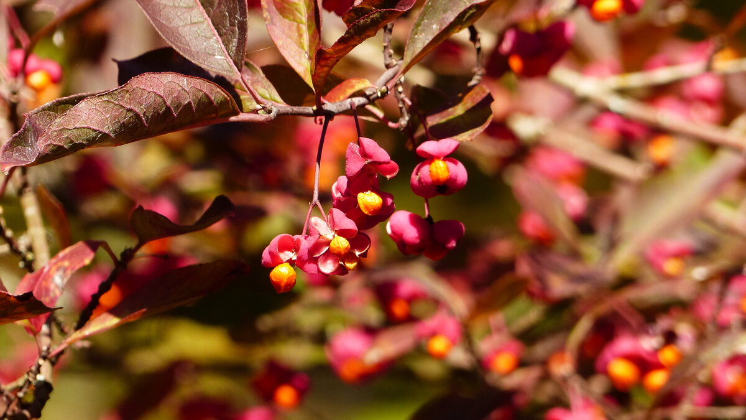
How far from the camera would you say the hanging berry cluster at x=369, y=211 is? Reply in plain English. Depth: 129 mm.
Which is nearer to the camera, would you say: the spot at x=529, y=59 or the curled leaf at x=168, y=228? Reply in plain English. That would be the curled leaf at x=168, y=228.
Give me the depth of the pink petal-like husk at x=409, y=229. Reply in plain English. Its depth is about 142 mm.
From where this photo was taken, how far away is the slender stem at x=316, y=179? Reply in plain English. Roughly 131 mm from the viewpoint.
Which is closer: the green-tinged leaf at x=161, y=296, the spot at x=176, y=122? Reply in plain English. The spot at x=176, y=122 is nearer.
